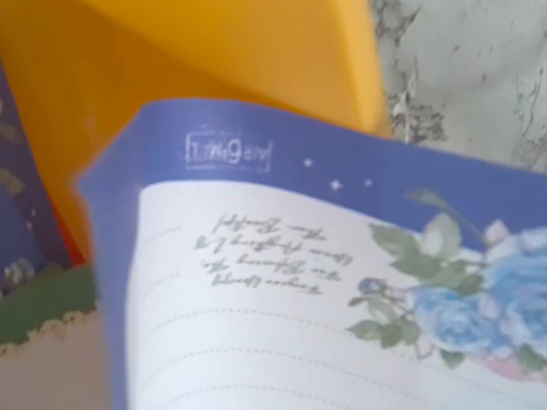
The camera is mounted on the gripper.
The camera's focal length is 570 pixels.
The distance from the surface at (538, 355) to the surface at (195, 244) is eight centimetres.
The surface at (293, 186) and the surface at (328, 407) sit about five centimetres from each other.
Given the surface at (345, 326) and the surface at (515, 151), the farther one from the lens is the surface at (515, 151).
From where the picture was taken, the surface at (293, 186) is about twelve centimetres away.
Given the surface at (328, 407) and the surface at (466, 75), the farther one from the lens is the surface at (466, 75).
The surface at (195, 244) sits twelve centimetres from the camera.
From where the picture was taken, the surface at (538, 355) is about fourteen centimetres away.
